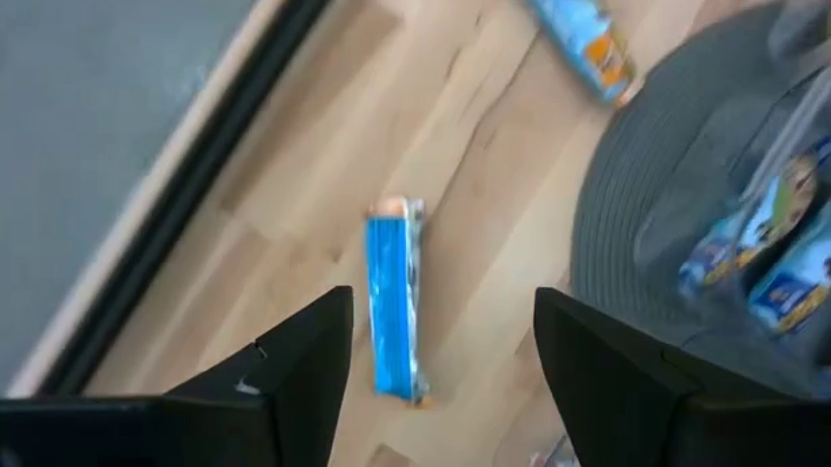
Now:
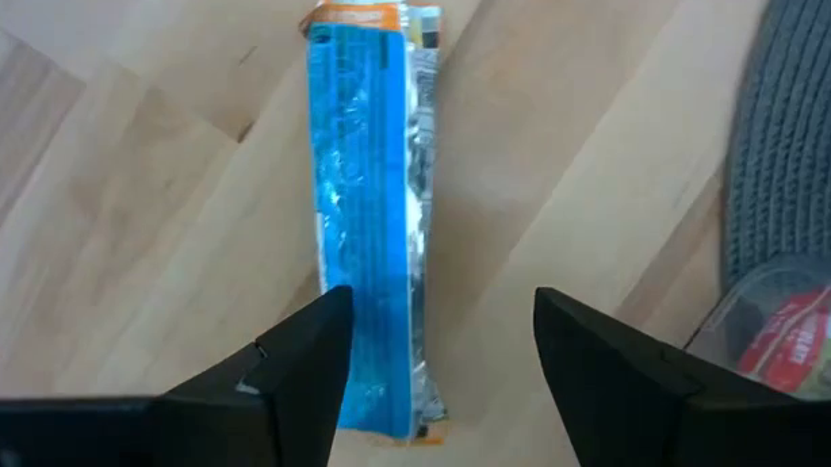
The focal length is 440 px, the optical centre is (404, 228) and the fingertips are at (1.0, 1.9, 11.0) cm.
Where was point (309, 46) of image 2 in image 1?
[366, 225]
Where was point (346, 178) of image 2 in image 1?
[382, 281]
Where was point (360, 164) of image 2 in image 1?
[387, 275]
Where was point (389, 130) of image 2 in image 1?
[399, 260]
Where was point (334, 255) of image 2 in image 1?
[377, 315]
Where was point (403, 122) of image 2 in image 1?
[405, 256]
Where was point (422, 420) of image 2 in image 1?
[419, 391]
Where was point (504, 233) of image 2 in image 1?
[455, 306]
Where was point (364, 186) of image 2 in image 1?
[389, 285]
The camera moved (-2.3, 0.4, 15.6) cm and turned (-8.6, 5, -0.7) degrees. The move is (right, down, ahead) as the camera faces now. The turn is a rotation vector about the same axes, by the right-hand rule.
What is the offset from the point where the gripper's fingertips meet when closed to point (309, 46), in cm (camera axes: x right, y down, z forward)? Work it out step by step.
Match in image 1: (366, 225)
Lens distortion: small
Corrected for the turn = (366, 225) rotated by (8.6, -5, 0.7) degrees = (327, 157)
Shift in y = 157 - 46 = 111 px
Pixels from centre = 157 - 228 = -71 px
Depth = (focal length · move down - pixels from centre · move ahead) / shift = (440 · 0.4 - (-71) · 15.6) / 111 = (176 - (-1107.6)) / 111 = 1283.6 / 111 = 11.6 cm
Right of the camera = (x - centre x) · depth / focal length = (309 - 404) · 11.6 / 440 = -2.5 cm
Down from the camera = (y - centre y) · depth / focal length = (46 - 228) · 11.6 / 440 = -4.8 cm
Offset = (right, down, depth) - fingertips = (-2.5, -4.8, 11.6) - (1.0, 1.9, 11.0) = (-3.5, -6.7, 0.6) cm
Would the fingertips close on that exact spot? no
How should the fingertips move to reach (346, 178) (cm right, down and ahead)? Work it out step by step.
Match in image 1: (382, 281)
Lens distortion: small
Corrected for the turn = (382, 281) rotated by (8.6, -5, 0.7) degrees = (343, 214)
Shift in y = 214 - 178 = 36 px
Pixels from centre = 214 - 228 = -14 px
Depth = (focal length · move down - pixels from centre · move ahead) / shift = (440 · 0.4 - (-14) · 15.6) / 36 = (176 - (-218.4)) / 36 = 394.4 / 36 = 11.0 cm
Right of the camera = (x - centre x) · depth / focal length = (346 - 404) · 11.0 / 440 = -1.4 cm
Down from the camera = (y - centre y) · depth / focal length = (178 - 228) · 11.0 / 440 = -1.2 cm
Offset = (right, down, depth) - fingertips = (-1.4, -1.2, 11.0) - (1.0, 1.9, 11.0) = (-2.4, -3.1, 0.0) cm
Would the fingertips close on that exact spot? no
